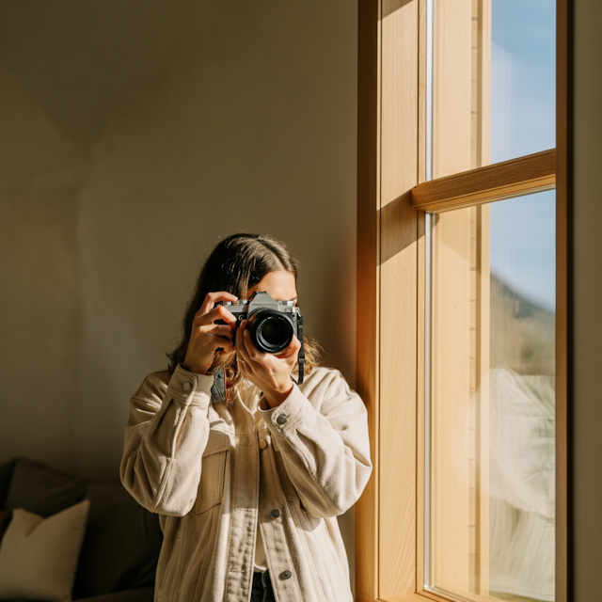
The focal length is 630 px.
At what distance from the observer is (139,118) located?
7.94 ft

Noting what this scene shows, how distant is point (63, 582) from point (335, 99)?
1.64 meters

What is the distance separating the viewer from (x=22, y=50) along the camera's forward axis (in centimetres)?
268

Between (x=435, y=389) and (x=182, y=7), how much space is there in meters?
1.60

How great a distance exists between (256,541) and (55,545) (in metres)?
1.17

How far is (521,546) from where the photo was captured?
1.18m

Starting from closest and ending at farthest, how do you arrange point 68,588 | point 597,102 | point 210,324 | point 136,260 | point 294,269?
point 597,102 < point 210,324 < point 294,269 < point 68,588 < point 136,260

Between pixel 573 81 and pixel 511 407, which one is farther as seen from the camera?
pixel 511 407

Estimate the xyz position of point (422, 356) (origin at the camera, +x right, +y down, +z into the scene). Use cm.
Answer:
(27, 12, 137)

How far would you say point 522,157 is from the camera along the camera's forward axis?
112 centimetres

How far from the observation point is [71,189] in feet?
9.12

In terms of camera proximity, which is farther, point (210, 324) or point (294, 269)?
point (294, 269)

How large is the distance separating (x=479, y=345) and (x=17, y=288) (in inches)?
84.2

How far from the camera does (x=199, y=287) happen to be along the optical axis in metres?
1.28

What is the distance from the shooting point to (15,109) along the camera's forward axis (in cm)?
273

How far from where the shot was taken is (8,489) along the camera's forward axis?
8.01 ft

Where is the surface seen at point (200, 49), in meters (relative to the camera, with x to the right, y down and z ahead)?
(-0.33, -0.83, 2.07)

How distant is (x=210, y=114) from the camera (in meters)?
2.01

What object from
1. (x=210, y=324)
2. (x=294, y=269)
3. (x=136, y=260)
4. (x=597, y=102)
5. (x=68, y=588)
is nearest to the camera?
(x=597, y=102)

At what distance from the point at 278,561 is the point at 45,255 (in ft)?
6.87

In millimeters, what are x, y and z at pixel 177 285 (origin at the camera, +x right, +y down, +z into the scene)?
(-423, -53, 2148)

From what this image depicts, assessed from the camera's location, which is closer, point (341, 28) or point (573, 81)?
point (573, 81)

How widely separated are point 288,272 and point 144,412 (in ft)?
1.27
